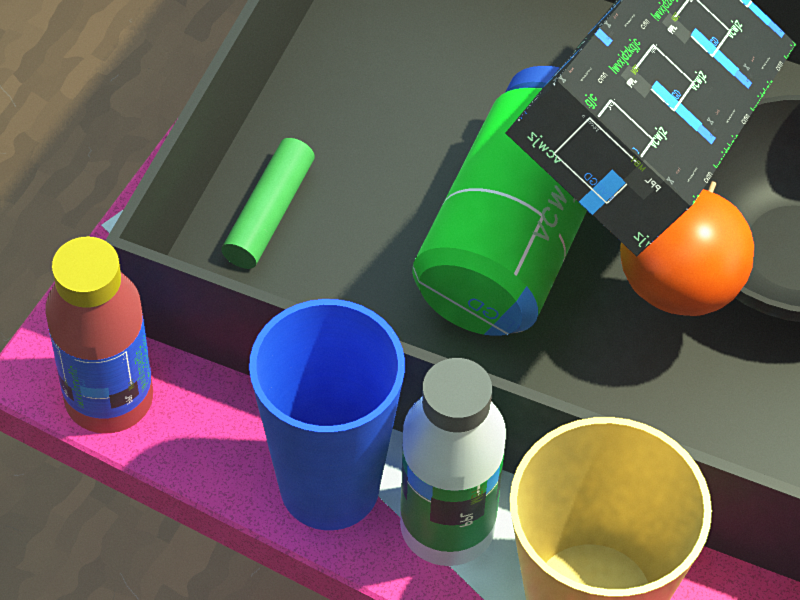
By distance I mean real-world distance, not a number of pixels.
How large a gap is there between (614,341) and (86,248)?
0.908 feet

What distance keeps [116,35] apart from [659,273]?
106.4 cm

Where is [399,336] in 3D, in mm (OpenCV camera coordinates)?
(0, 18, 1177)

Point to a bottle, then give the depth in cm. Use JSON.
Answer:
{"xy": [452, 465], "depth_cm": 103.3}

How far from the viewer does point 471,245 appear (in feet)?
3.699

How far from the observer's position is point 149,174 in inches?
44.88

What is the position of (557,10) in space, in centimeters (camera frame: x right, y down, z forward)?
(8.7, -15.9, 129.2)

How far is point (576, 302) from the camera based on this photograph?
1.189 m

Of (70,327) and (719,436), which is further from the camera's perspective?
(719,436)

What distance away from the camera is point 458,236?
113.3cm

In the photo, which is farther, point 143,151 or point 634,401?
point 143,151

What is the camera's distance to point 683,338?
3.867 feet

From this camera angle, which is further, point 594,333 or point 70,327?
point 594,333

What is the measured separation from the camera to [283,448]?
1.052 metres

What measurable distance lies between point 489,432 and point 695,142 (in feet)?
0.535

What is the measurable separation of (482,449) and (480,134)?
0.213m

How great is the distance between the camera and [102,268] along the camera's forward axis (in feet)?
3.479

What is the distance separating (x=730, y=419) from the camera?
1.154m
